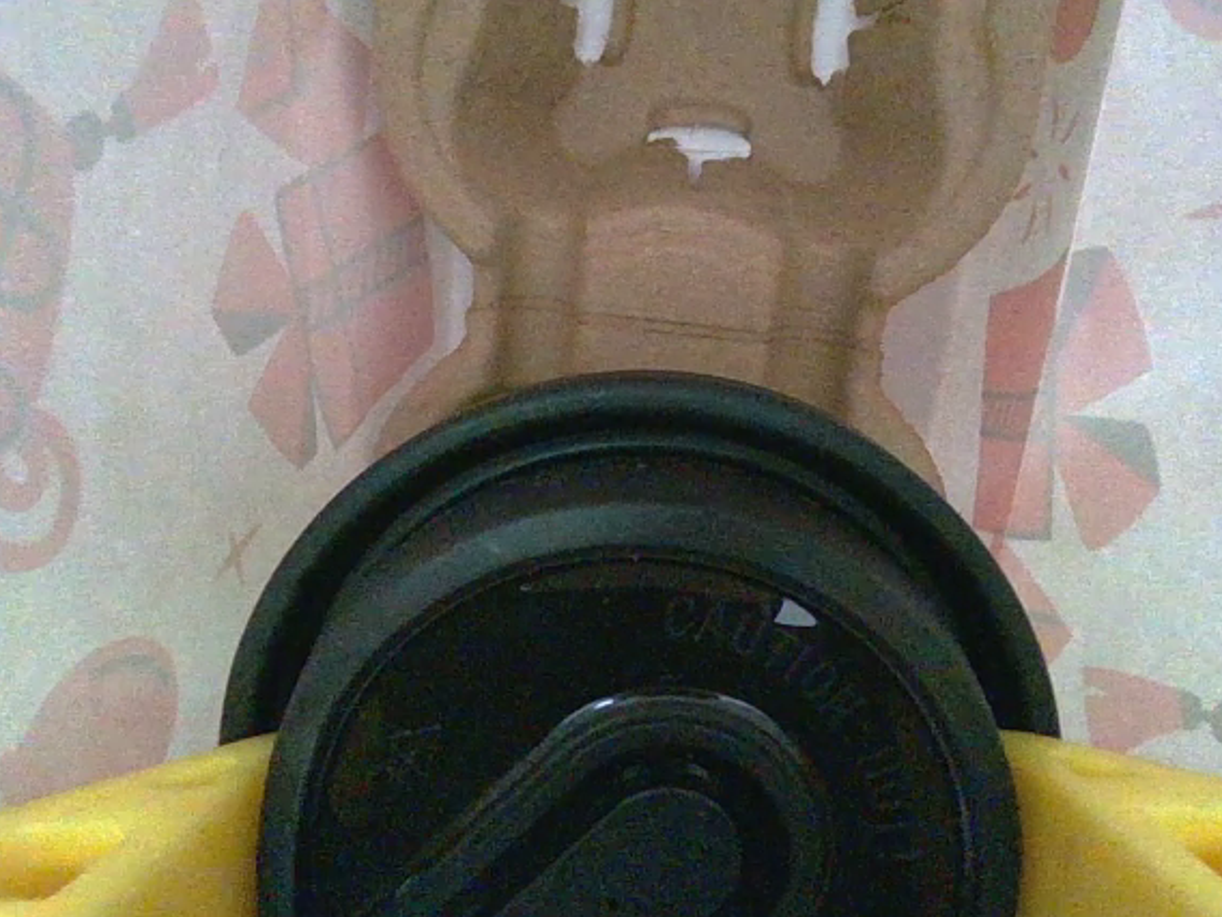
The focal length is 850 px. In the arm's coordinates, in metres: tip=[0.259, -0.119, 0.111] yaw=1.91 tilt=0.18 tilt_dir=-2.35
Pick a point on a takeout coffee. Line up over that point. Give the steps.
Takeout coffee: at (637, 668)
Where the gripper would land: (641, 768)
Offset right in the picture ≈ 0.001 m
Offset up in the picture ≈ 0.020 m
Picture right, in the arm's axes = (cos(yaw), sin(yaw)) = (cos(1.91), sin(1.91)) = (-0.333, 0.943)
Picture up, in the arm's axes = (-sin(yaw), cos(yaw)) = (-0.943, -0.333)
Move = offset right · picture right + offset up · picture up = 0.001 · (-0.333, 0.943) + 0.020 · (-0.943, -0.333) = (-0.019, -0.006) m
Goal = tip + move = (0.259, -0.119) + (-0.019, -0.006) = (0.240, -0.125) m
Distance to move = √((-0.019)² + (-0.006)²) = 0.01992 m
Lined up before moving (within 0.02 m)? 0.01992 < 0.02, so yes
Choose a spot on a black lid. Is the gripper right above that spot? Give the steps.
Black lid: at (650, 584)
Where the gripper would land: (641, 768)
Offset right in the picture ≈ 0.002 m
Offset up in the picture ≈ 0.028 m
Picture right, in the arm's axes = (cos(yaw), sin(yaw)) = (cos(1.91), sin(1.91)) = (-0.333, 0.943)
Picture up, in the arm's axes = (-sin(yaw), cos(yaw)) = (-0.943, -0.333)
Move = offset right · picture right + offset up · picture up = 0.002 · (-0.333, 0.943) + 0.028 · (-0.943, -0.333) = (-0.027, -0.007) m
Goal = tip + move = (0.259, -0.119) + (-0.027, -0.007) = (0.232, -0.126) m
Distance to move = √((-0.027)² + (-0.007)²) = 0.028 m
Lined up (within 0.02 m)? 0.028 ≥ 0.02, so no
